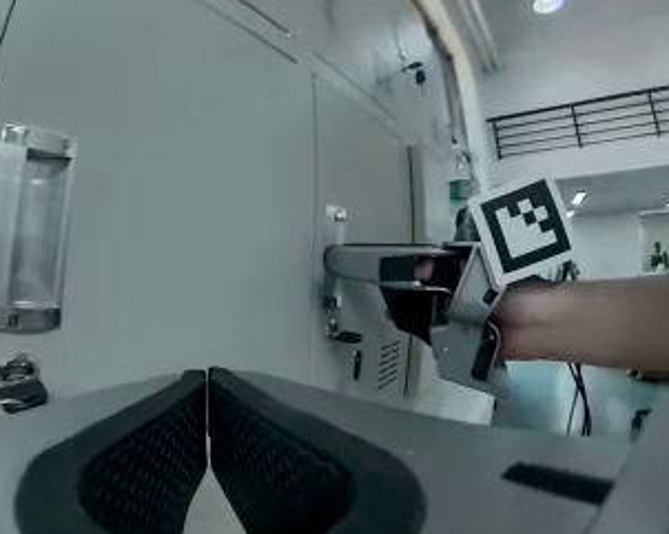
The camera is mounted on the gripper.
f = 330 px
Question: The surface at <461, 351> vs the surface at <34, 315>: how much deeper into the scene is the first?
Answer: 17.3 cm

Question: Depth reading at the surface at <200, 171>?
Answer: 21.3 cm

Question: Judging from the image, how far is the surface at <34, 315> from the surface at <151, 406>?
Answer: 11.1 cm

